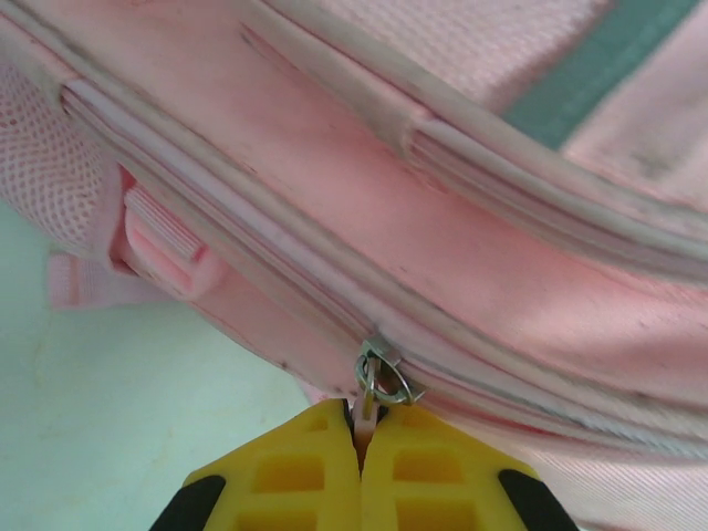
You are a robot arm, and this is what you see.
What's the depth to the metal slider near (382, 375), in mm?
84 millimetres
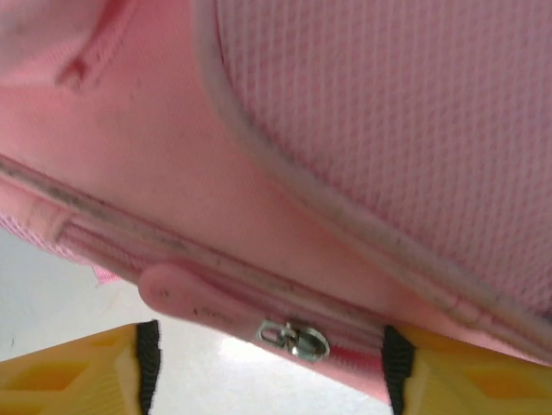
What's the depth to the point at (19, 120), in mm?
89 millimetres
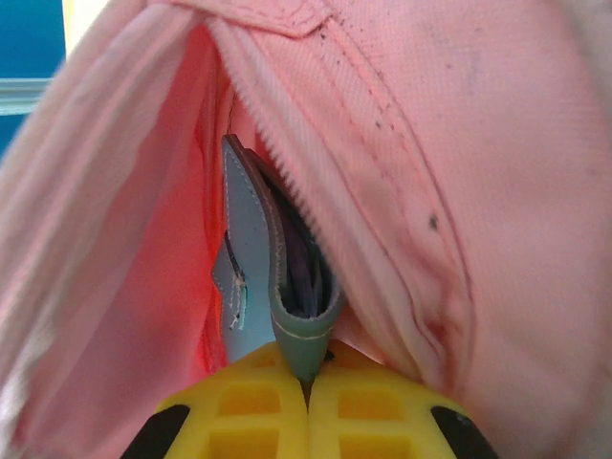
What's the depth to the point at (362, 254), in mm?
70 millimetres
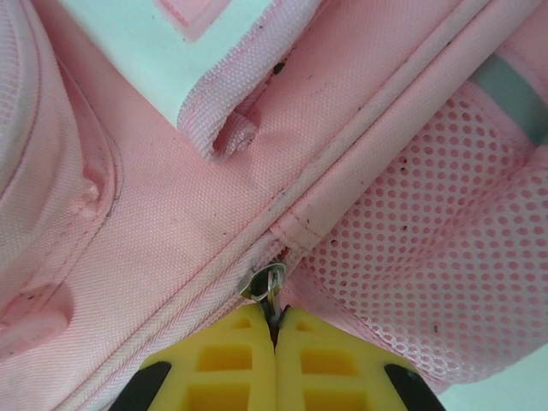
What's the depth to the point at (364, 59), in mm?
83 millimetres
